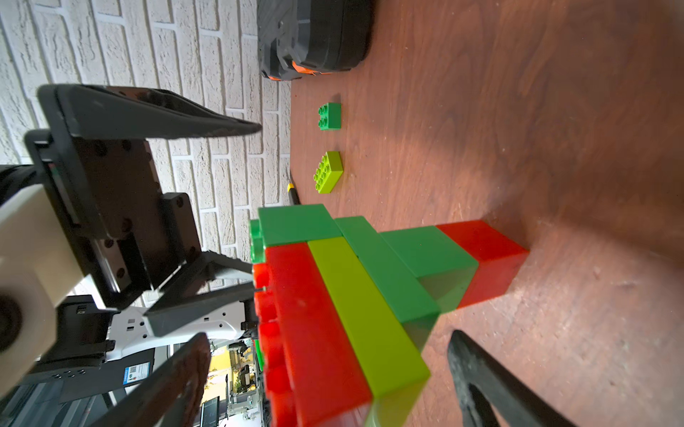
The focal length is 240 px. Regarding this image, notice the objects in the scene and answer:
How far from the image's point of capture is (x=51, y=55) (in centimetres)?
46.9

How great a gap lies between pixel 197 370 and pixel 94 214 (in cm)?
11.1

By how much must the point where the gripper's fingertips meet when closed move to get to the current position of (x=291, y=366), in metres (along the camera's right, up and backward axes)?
(-0.011, 0.010, 0.029)

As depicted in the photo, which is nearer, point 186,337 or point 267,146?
point 186,337

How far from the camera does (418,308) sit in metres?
0.084

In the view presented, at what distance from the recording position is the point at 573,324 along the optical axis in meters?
0.109

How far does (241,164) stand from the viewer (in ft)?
2.210

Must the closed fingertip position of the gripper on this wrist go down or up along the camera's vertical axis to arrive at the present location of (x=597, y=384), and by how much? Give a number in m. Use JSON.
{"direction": "down", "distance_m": 0.019}

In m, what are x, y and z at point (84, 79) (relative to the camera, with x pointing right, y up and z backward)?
(-0.512, 0.253, -0.498)

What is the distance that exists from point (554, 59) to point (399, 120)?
11.1 centimetres

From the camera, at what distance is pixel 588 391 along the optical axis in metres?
0.106

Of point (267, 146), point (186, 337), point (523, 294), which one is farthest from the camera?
point (267, 146)

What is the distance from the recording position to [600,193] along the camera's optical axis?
98 mm

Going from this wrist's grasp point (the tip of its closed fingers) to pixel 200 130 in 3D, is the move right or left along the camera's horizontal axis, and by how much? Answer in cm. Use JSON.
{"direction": "left", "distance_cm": 6.9}

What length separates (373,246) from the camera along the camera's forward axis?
11.0cm

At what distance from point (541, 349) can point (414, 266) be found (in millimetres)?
84

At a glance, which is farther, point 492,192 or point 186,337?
point 186,337

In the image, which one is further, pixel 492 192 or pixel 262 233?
pixel 492 192

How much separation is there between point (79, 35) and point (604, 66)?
0.763m

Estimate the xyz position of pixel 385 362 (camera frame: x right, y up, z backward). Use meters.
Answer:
(0.016, -0.041, -0.069)

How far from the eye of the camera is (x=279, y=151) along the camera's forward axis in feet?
2.288

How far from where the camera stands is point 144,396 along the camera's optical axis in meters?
0.065

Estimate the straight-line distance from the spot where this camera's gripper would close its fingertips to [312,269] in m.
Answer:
0.029

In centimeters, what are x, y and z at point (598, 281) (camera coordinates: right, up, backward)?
(11.3, -2.8, -10.0)

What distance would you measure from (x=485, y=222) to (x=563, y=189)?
0.041m

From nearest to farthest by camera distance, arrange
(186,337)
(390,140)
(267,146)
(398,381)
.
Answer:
(398,381) < (390,140) < (186,337) < (267,146)
